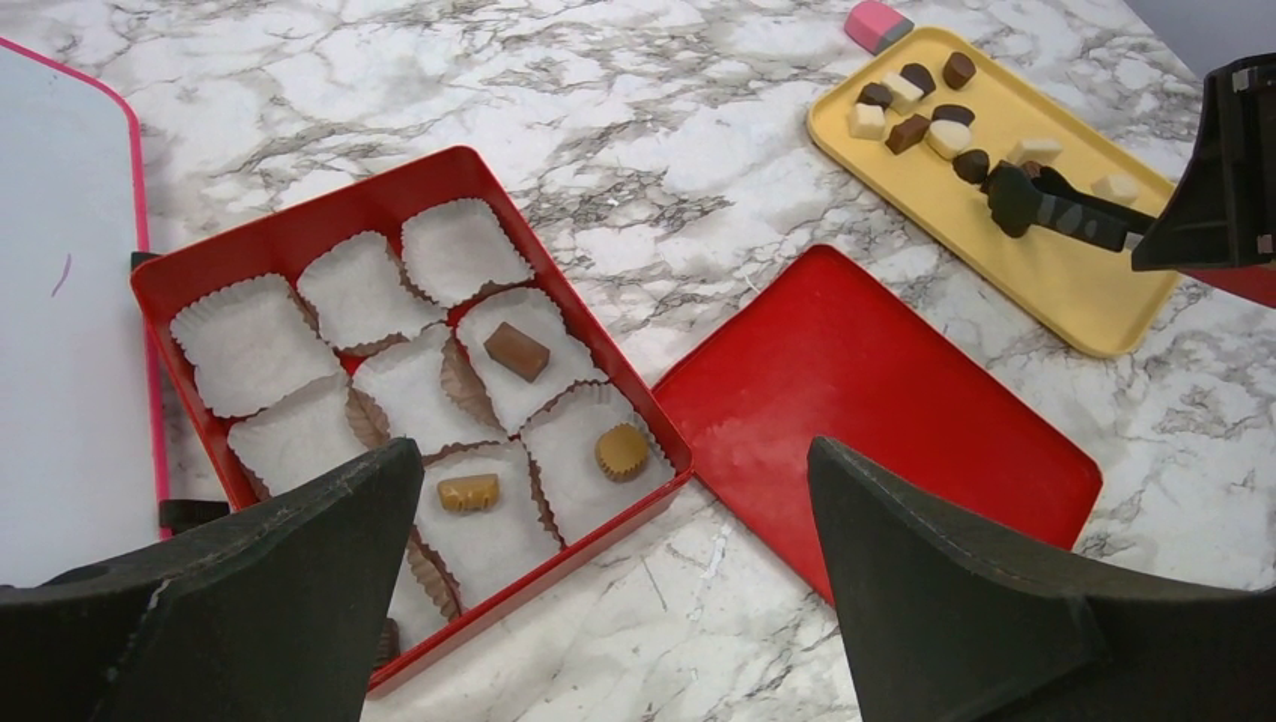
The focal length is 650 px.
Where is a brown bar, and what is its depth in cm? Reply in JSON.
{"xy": [516, 351], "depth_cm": 39.0}
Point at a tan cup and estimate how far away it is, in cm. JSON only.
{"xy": [620, 448], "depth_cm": 37.1}
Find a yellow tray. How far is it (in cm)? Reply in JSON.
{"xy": [1054, 277], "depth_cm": 50.3}
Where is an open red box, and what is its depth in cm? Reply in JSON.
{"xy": [301, 226], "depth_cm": 37.7}
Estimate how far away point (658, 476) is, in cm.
38.1
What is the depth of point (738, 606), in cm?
36.2
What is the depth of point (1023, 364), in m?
0.465
